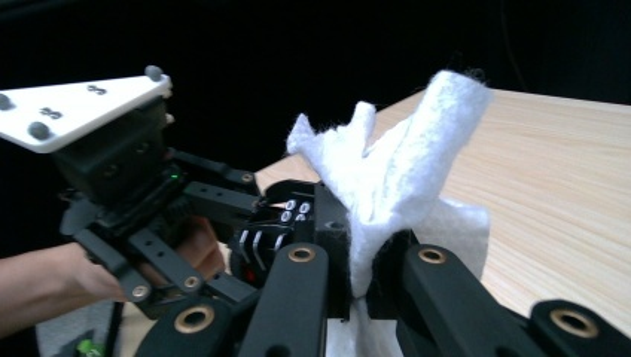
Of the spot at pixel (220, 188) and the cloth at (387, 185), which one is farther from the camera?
Checking the cloth at (387, 185) against the spot at pixel (220, 188), the farther from the camera turns out to be the spot at pixel (220, 188).
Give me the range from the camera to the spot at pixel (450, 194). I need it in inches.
The depth of the spot at pixel (450, 194) is 13 in.
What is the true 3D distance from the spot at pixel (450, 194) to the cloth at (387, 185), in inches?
The vector from the spot at pixel (450, 194) to the cloth at (387, 185) has a length of 11 in.
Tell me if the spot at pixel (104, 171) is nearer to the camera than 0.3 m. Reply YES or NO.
YES
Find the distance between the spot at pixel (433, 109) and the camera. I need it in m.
The depth of the spot at pixel (433, 109) is 0.07 m.
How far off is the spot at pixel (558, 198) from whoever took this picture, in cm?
From the lens, the spot at pixel (558, 198) is about 29 cm away.
